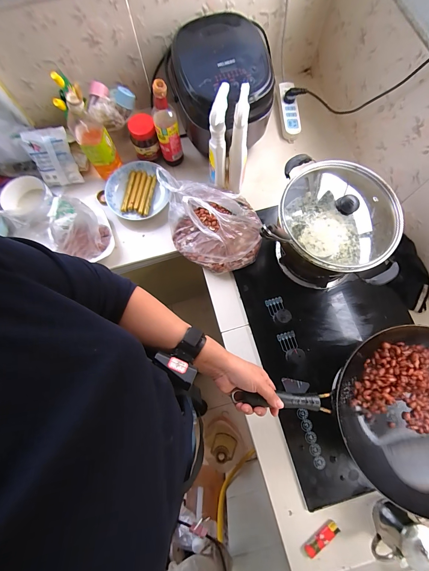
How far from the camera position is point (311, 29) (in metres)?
0.771

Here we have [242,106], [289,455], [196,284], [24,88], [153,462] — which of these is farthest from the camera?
[196,284]

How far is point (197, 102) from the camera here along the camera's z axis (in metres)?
0.638

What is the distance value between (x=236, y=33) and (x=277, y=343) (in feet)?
2.705

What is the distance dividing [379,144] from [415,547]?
89.6cm

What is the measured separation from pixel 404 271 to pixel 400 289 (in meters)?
0.047

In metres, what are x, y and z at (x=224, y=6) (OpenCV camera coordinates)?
(0.024, -0.700, 0.668)

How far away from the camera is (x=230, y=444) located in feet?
3.287

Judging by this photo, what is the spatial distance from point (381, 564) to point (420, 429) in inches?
11.23

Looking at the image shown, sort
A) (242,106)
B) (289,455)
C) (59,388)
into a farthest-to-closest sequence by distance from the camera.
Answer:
(289,455) → (242,106) → (59,388)

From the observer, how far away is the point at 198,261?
71.6 centimetres

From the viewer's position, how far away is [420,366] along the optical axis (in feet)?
1.827

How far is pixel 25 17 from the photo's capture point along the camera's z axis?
62.9 centimetres

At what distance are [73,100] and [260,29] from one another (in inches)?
22.05

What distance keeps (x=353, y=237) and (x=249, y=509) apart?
3.005 ft

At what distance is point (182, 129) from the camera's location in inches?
32.36

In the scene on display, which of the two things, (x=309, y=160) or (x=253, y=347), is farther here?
(x=253, y=347)

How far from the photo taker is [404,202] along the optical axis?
696mm

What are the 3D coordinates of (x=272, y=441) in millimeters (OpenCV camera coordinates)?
(139, 377, 642)

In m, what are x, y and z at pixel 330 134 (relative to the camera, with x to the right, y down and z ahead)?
(0.360, -0.468, 0.824)

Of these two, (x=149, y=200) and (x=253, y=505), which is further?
(x=253, y=505)

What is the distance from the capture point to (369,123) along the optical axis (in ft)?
2.398

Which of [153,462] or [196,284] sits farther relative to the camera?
[196,284]
